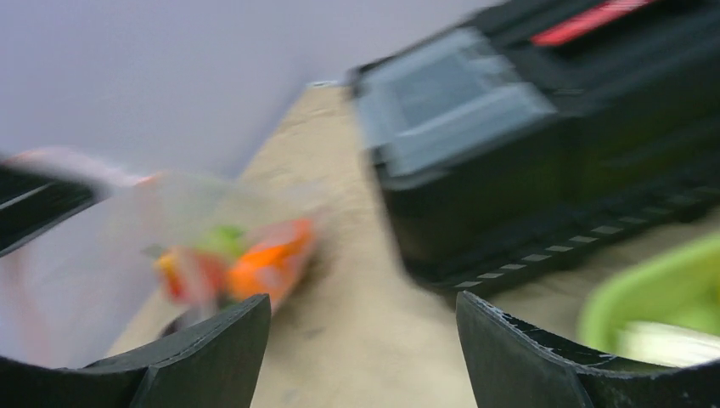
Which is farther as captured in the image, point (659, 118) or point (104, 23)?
point (104, 23)

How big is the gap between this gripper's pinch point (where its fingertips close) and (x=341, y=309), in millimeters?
313

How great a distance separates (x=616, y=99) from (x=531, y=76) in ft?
0.185

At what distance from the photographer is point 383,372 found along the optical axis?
0.382 m

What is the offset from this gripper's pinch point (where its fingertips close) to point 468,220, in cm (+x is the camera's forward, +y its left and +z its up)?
(11.5, -7.4, 2.8)

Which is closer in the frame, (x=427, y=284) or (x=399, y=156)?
(x=399, y=156)

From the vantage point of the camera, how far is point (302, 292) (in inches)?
19.05

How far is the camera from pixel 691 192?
0.856 feet

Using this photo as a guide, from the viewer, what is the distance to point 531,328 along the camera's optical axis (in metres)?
0.098

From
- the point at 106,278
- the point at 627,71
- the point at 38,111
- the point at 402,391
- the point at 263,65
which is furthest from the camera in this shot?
the point at 263,65

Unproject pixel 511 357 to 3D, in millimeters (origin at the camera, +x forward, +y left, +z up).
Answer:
(90, -36, -36)

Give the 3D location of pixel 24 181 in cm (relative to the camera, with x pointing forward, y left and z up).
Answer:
(22.1, 20.8, 1.7)

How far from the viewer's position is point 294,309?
18.60 inches

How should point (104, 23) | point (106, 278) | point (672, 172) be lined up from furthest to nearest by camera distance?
point (106, 278) → point (104, 23) → point (672, 172)

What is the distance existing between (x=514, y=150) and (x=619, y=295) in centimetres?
14.1

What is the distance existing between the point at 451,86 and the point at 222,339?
247mm

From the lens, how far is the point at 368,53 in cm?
67.8

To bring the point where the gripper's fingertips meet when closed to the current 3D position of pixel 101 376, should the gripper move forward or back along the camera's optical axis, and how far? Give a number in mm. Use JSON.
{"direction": "back", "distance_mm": 92}

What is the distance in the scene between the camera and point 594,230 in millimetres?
271

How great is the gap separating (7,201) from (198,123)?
46.2cm

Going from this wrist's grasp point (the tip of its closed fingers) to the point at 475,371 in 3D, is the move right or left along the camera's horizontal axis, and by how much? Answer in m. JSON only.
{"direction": "right", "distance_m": 0.038}

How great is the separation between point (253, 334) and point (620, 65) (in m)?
0.263

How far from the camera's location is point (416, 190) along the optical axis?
239mm

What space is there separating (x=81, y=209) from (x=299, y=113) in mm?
546

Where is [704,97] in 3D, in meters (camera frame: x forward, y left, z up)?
(0.226, -0.209, 0.069)

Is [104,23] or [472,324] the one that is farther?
[104,23]

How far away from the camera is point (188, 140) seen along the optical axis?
637 millimetres
